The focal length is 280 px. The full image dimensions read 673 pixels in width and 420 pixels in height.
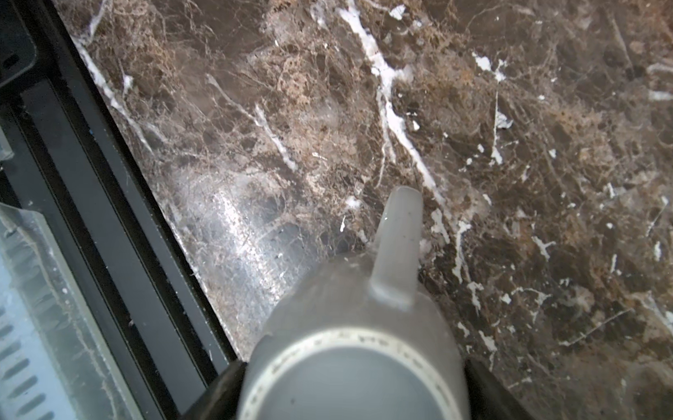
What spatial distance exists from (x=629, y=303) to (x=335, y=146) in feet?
0.634

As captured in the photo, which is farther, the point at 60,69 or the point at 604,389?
the point at 60,69

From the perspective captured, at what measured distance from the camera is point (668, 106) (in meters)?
0.156

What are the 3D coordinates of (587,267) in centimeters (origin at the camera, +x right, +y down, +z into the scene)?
(14.8, 3.1, 15.1)

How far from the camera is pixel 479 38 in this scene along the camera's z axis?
0.172 meters

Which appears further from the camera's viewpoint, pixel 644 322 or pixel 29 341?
pixel 29 341

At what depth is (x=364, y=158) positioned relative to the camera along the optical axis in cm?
17.1

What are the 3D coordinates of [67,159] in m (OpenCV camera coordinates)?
(-0.168, -0.030, 0.187)

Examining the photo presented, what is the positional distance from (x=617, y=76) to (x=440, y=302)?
6.77 inches

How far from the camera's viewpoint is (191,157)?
18.2 cm

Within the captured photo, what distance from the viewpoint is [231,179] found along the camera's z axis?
177mm

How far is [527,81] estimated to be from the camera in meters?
0.166

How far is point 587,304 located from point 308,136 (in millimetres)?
190

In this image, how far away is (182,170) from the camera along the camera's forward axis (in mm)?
181

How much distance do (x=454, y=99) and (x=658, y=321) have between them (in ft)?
0.556

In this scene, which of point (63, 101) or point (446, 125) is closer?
point (446, 125)

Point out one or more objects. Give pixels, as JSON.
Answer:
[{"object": "handle", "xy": [397, 247]}, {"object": "grey mug", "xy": [358, 311]}, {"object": "pale unglazed foot ring", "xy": [431, 368]}]

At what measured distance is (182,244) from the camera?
0.578 feet
